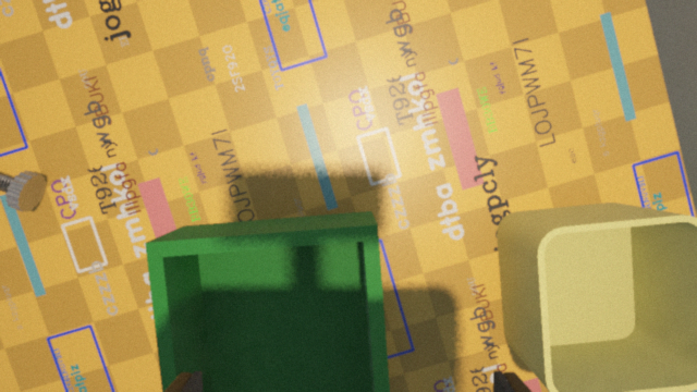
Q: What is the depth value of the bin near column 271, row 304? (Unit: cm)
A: approx. 30.5 cm
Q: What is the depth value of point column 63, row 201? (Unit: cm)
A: approx. 30.2 cm
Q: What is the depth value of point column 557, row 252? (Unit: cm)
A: approx. 30.3 cm
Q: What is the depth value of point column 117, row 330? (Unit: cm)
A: approx. 30.9 cm
